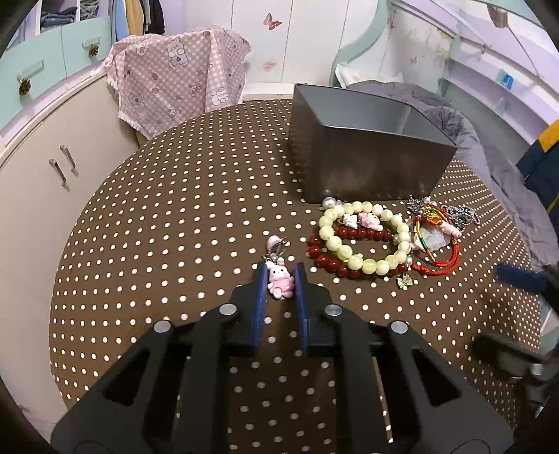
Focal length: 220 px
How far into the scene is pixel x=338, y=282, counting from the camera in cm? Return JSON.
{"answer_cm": 12.8}
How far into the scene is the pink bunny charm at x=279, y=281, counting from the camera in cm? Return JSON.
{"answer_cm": 12.0}
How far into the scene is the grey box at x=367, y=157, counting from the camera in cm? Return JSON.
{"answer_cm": 14.2}
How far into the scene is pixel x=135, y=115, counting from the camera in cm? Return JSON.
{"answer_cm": 73.3}
